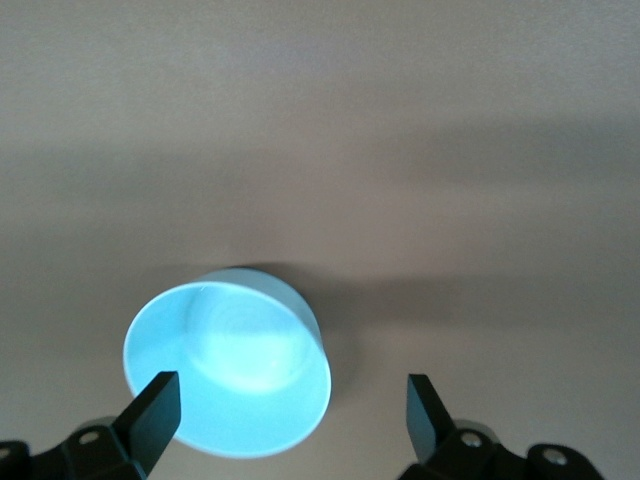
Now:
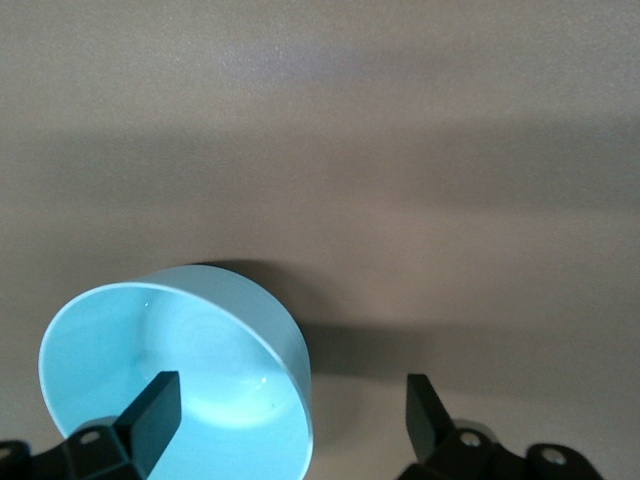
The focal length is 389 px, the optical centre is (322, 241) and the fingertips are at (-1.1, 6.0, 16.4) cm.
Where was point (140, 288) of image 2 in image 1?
[185, 288]
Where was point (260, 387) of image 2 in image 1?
[281, 358]
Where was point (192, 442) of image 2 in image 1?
[229, 405]
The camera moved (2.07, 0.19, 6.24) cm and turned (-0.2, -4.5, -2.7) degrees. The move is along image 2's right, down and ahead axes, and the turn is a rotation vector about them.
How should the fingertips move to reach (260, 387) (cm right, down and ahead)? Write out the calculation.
In image 1: (281, 358)
Lens distortion: small
Corrected for the turn = (281, 358) rotated by (0.2, 4.5, 2.7) degrees = (306, 355)
Parallax in x = 306 - 260 = 46 px
Pixels from centre = 306 - 322 = -16 px
Depth = (focal length × move right - pixels from centre × move ahead) / parallax = (389 × 2.07 - (-16) × 6.24) / 46 = (805.23 - (-99.84)) / 46 = 905.07 / 46 = 19.7 cm
Right of the camera = (x - centre x) × depth / focal length = (260 - 322) × 19.7 / 389 = -3.1 cm
Down from the camera = (y - centre y) × depth / focal length = (387 - 241) × 19.7 / 389 = 7.4 cm
From the fingertips = (right, down, depth) - fingertips = (-3.1, 7.4, 19.7) - (-1.1, 6.0, 16.4) = (-2.0, 1.4, 3.3) cm
Between the fingers? no
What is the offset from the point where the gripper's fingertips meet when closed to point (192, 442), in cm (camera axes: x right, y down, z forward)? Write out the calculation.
In image 1: (229, 405)
Lens distortion: small
Corrected for the turn = (229, 405) rotated by (0.2, 4.5, 2.7) degrees = (253, 397)
Parallax in x = 253 - 192 = 61 px
Pixels from centre = 253 - 322 = -69 px
Depth = (focal length × move right - pixels from centre × move ahead) / parallax = (389 × 2.07 - (-69) × 6.24) / 61 = (805.23 - (-430.56)) / 61 = 1235.79 / 61 = 20.3 cm
Right of the camera ≈ -6.9 cm
Down from the camera ≈ 10.6 cm
From the fingertips = (right, down, depth) - fingertips = (-6.9, 10.6, 20.3) - (-1.1, 6.0, 16.4) = (-5.8, 4.6, 3.9) cm
Between the fingers? no
